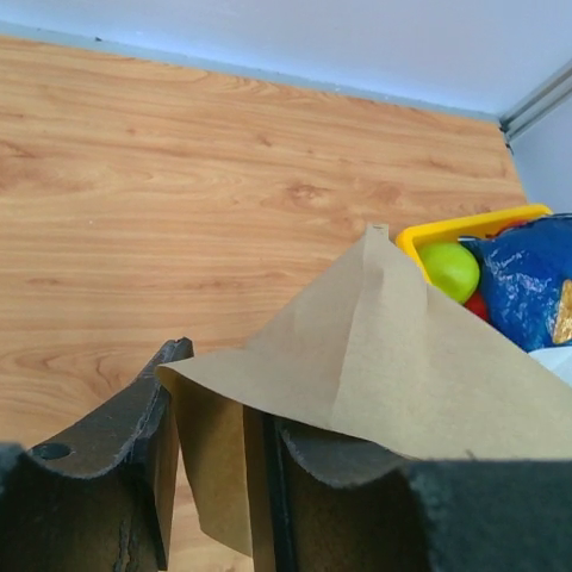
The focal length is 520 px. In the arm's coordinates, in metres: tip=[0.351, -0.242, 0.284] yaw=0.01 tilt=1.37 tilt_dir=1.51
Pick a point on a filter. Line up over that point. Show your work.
Filter: at (405, 370)
Going straight down, the gripper lands at: (87, 469)
Offset right in the image ≈ 0.028 m
Offset up in the image ≈ -0.016 m (measured parallel to the ground, though from here the point appears above the landing spot)
Image right, in the arm's axes = (cos(yaw), sin(yaw)) = (cos(0.01), sin(0.01)) = (1.000, 0.010)
Image up, in the arm's axes = (-sin(yaw), cos(yaw)) = (-0.010, 1.000)
Move = offset right · image right + offset up · image up = 0.028 · (1.000, 0.010) + (-0.016) · (-0.010, 1.000) = (0.028, -0.016) m
Goal = tip + move = (0.351, -0.242) + (0.028, -0.016) = (0.379, -0.258) m
Length of the move = √(0.028² + (-0.016)²) = 0.032 m
Lined up before the move (within 0.02 m)? 0.032 ≥ 0.02, so no
